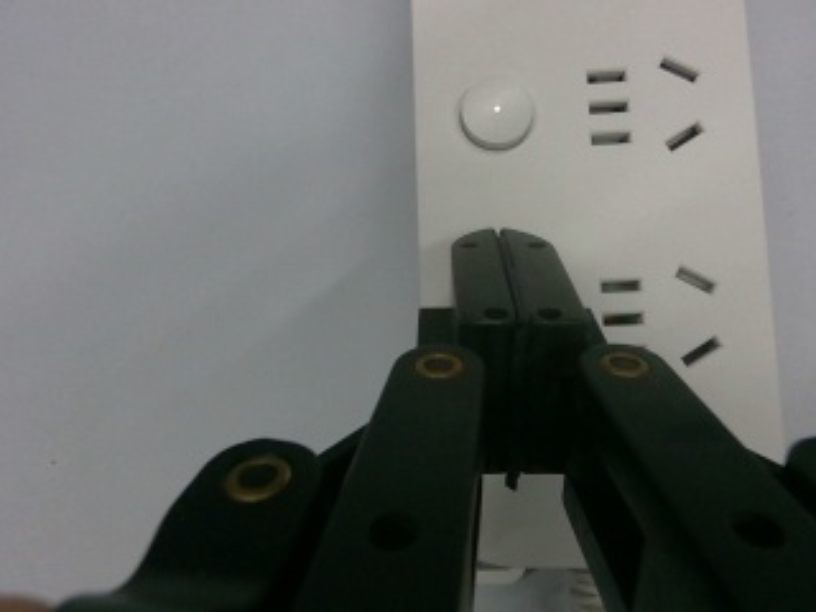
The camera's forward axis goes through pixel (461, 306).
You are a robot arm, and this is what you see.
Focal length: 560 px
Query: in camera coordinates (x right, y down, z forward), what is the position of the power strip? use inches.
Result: 1.0, -1.3, 4.4
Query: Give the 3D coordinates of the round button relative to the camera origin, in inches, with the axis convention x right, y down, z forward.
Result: 0.3, -1.6, 4.4
